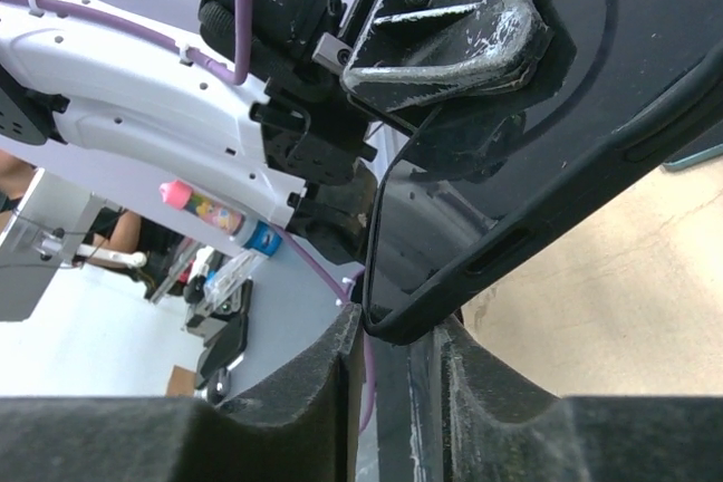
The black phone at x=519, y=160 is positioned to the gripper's right.
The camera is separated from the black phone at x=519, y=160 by 103 mm.
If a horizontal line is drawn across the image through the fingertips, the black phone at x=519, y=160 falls above it.
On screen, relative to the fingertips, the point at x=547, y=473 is lower.
